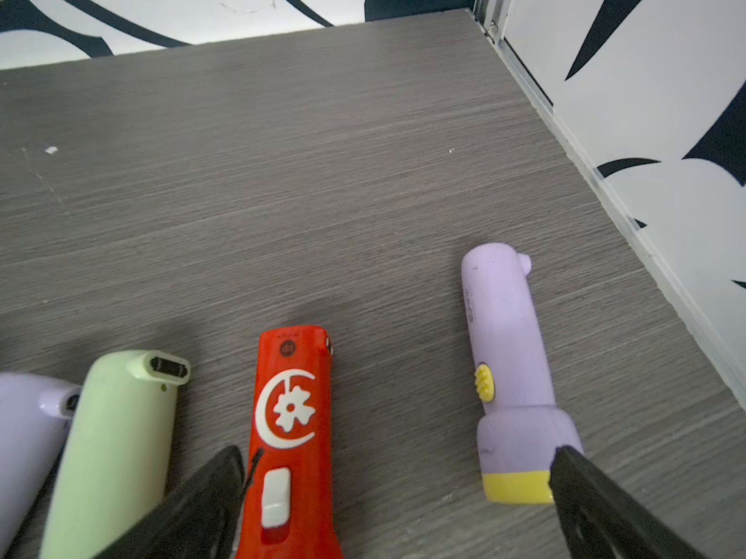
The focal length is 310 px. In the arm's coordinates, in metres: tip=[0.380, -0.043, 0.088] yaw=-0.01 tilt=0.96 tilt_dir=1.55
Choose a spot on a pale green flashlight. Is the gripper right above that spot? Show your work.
Pale green flashlight: at (119, 436)
Spot straight below the gripper: (405, 462)
Offset right in the picture ~ -0.124 m
Offset up in the picture ~ 0.008 m
Picture right, in the arm's axes = (cos(yaw), sin(yaw)) = (cos(-0.01), sin(-0.01)) = (1.000, -0.010)
Picture up, in the arm's axes = (-sin(yaw), cos(yaw)) = (0.010, 1.000)
Move = offset right * picture right + offset up * picture up = -0.124 * (1.000, -0.010) + 0.008 * (0.010, 1.000) = (-0.124, 0.009) m
New position = tip + move = (0.380, -0.043) + (-0.124, 0.009) = (0.256, -0.034) m
Length of the move = sqrt((-0.124)**2 + 0.009**2) = 0.124 m
Lined up (within 0.02 m)? 0.124 >= 0.02, so no
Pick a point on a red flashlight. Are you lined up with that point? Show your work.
Red flashlight: at (292, 426)
Spot straight below the gripper: (405, 462)
Offset right in the picture ~ -0.049 m
Offset up in the picture ~ 0.012 m
Picture right, in the arm's axes = (cos(yaw), sin(yaw)) = (cos(-0.01), sin(-0.01)) = (1.000, -0.010)
Picture up, in the arm's axes = (-sin(yaw), cos(yaw)) = (0.010, 1.000)
Move = offset right * picture right + offset up * picture up = -0.049 * (1.000, -0.010) + 0.012 * (0.010, 1.000) = (-0.049, 0.012) m
New position = tip + move = (0.380, -0.043) + (-0.049, 0.012) = (0.331, -0.031) m
Length of the move = sqrt((-0.049)**2 + 0.012**2) = 0.050 m
Lined up (within 0.02 m)? 0.050 >= 0.02, so no
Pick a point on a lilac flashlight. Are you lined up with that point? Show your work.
Lilac flashlight: at (512, 367)
Spot straight below the gripper: (405, 462)
Offset right in the picture ~ 0.052 m
Offset up in the picture ~ 0.038 m
Picture right, in the arm's axes = (cos(yaw), sin(yaw)) = (cos(-0.01), sin(-0.01)) = (1.000, -0.010)
Picture up, in the arm's axes = (-sin(yaw), cos(yaw)) = (0.010, 1.000)
Move = offset right * picture right + offset up * picture up = 0.052 * (1.000, -0.010) + 0.038 * (0.010, 1.000) = (0.052, 0.037) m
New position = tip + move = (0.380, -0.043) + (0.052, 0.037) = (0.432, -0.006) m
Length of the move = sqrt(0.052**2 + 0.037**2) = 0.064 m
Lined up (within 0.02 m)? 0.064 >= 0.02, so no
